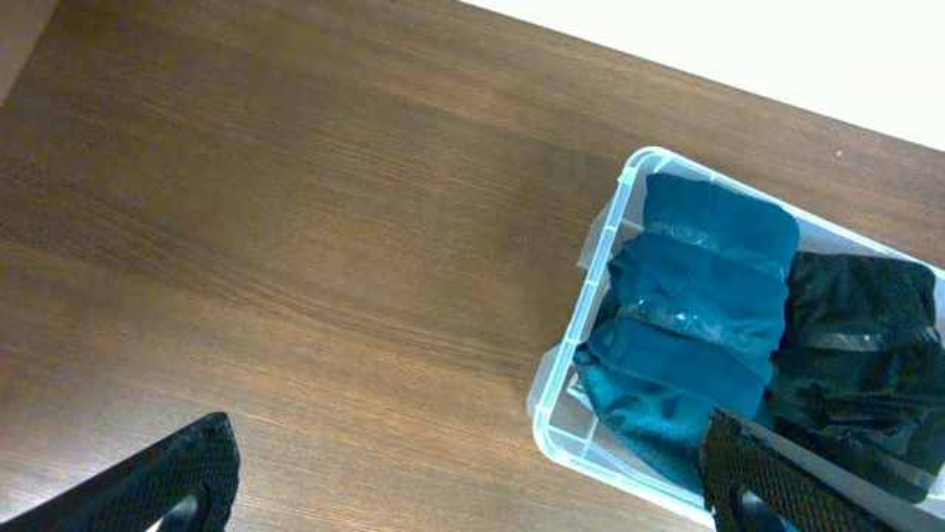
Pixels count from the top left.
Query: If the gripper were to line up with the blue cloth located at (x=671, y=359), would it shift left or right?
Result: Right.
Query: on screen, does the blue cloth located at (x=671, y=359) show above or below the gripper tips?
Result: Above.
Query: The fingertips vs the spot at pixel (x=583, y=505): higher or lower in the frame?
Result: Higher.
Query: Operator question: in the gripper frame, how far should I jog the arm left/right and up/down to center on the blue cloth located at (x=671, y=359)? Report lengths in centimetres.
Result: Right 15.5 cm / down 16.0 cm.
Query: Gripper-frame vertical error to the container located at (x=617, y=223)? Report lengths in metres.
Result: Down 0.075 m.
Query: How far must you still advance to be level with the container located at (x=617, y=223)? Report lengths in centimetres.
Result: 31.5 cm.
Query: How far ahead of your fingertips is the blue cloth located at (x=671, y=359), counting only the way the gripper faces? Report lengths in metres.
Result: 0.237 m.
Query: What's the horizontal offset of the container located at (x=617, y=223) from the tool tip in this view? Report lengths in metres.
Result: Right 0.122 m.
